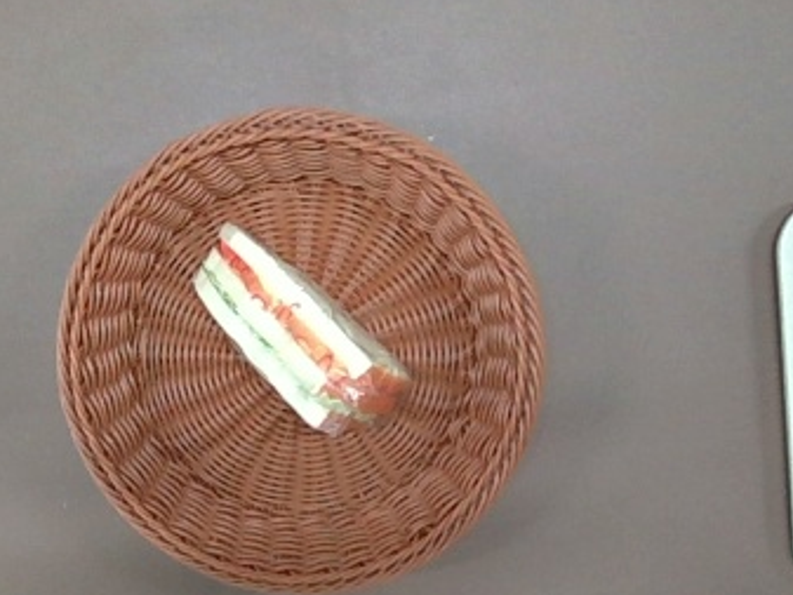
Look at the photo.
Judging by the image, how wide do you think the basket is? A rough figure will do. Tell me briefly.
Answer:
290 mm wide.
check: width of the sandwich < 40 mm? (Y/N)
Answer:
N
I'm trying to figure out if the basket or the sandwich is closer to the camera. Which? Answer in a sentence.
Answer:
The sandwich is closest.
